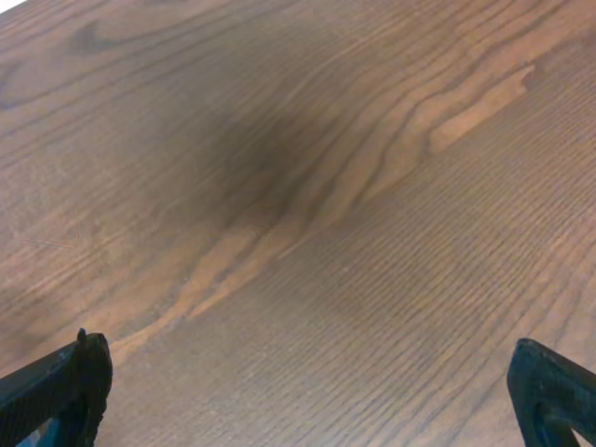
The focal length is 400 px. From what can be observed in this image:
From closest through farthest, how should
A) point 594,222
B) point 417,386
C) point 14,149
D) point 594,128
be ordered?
point 417,386
point 594,222
point 594,128
point 14,149

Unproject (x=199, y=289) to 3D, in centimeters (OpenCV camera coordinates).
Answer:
(-7.1, 4.8, 29.4)

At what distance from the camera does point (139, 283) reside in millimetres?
297

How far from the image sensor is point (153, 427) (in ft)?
0.877

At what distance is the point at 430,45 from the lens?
1.137 ft

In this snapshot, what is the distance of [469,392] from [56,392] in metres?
0.257

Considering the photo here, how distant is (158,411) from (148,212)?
0.142 m

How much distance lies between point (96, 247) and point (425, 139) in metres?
0.269

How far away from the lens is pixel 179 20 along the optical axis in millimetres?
370

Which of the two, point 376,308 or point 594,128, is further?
point 594,128

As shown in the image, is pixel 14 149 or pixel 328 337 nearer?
pixel 328 337

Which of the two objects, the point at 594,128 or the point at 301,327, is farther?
the point at 594,128

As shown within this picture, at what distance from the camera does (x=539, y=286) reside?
279 millimetres

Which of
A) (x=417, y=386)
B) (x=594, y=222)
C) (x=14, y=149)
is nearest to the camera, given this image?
(x=417, y=386)

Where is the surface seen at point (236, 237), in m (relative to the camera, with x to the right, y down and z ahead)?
(-0.046, 0.011, 0.304)

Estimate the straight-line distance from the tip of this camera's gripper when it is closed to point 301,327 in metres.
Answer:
0.190

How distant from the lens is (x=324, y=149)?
321 millimetres

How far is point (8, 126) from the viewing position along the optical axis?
34.5cm

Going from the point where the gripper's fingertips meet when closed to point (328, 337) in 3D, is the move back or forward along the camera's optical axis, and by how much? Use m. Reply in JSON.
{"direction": "forward", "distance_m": 0.183}

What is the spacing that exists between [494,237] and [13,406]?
0.296m

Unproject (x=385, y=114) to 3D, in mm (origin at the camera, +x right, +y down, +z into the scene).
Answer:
(72, -89, 328)

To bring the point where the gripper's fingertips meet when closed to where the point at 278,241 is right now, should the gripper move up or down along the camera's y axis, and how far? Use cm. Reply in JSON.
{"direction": "up", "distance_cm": 2.1}

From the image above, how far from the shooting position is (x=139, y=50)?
0.362 meters

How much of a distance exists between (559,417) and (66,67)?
1.382 feet

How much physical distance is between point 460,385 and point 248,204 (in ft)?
0.642

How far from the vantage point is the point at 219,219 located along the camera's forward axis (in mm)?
309

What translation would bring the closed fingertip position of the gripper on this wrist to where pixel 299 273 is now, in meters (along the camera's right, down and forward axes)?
(-0.001, 0.002, 0.198)
